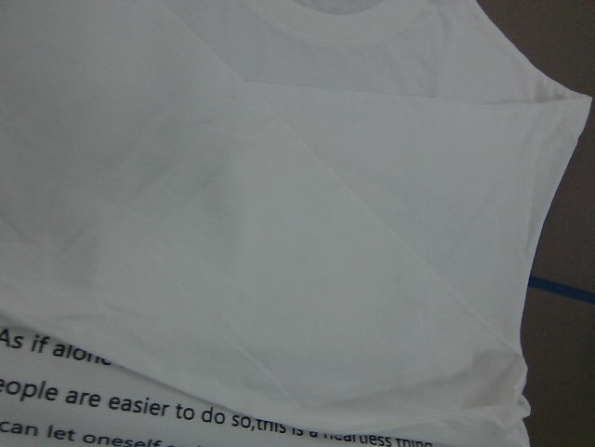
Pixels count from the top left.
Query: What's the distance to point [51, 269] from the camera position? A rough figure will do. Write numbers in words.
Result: Twenty-four centimetres
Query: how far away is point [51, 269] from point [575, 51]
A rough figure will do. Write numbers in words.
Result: Forty-eight centimetres
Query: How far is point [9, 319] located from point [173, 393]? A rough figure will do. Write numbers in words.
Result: Ten centimetres
